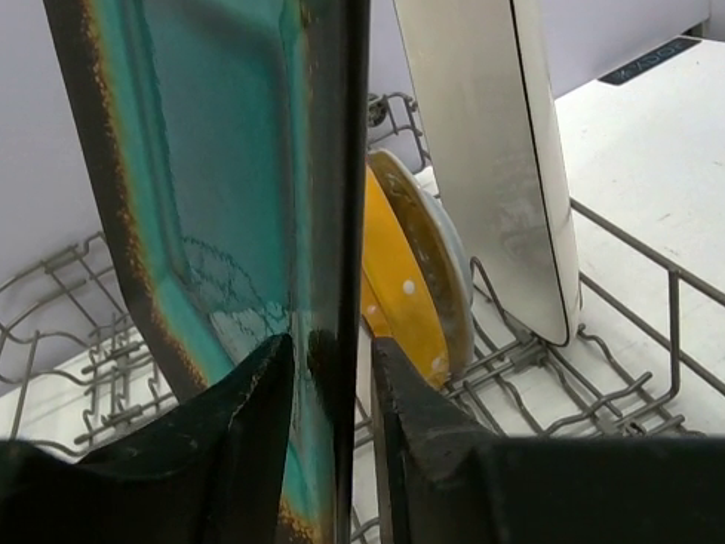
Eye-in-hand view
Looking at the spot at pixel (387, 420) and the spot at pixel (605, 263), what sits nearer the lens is the spot at pixel (387, 420).
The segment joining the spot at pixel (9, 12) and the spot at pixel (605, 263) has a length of 476 millimeters.
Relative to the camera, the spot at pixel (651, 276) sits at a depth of 393 millimeters.
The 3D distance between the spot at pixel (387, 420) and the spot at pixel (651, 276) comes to 357 millimeters.
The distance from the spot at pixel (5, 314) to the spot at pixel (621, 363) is 516 millimeters.
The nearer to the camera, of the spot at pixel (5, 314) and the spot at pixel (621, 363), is the spot at pixel (621, 363).
